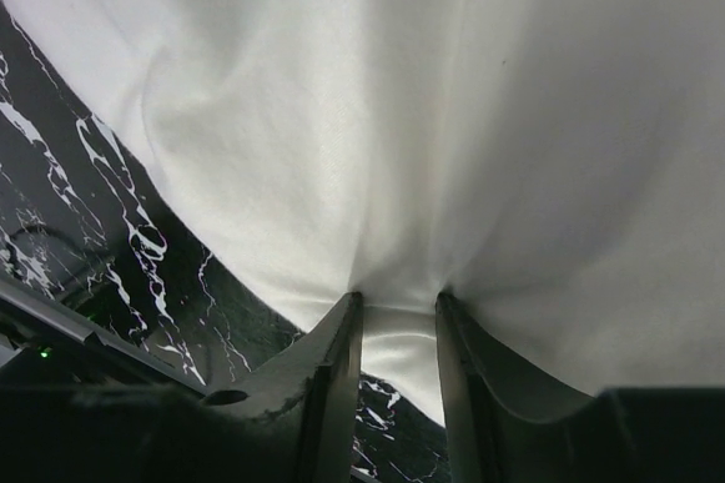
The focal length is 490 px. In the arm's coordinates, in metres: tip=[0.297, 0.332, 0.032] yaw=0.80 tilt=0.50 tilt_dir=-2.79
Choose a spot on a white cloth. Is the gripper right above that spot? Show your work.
White cloth: at (542, 125)
Where the gripper would land: (405, 295)
Error right in the image ≈ 0.031 m
Error up in the image ≈ 0.059 m
Image right, in the arm's axes = (cos(yaw), sin(yaw)) = (cos(0.80), sin(0.80)) = (0.697, 0.717)
Image up, in the arm's axes = (-sin(yaw), cos(yaw)) = (-0.717, 0.697)
Move = error right · image right + error up · image up = 0.031 · (0.697, 0.717) + 0.059 · (-0.717, 0.697) = (-0.021, 0.063) m
Target = tip + move = (0.297, 0.332) + (-0.021, 0.063) = (0.276, 0.395) m
Length of the move = √((-0.021)² + 0.063²) = 0.066 m
Lined up (within 0.02 m)? 0.066 ≥ 0.02, so no
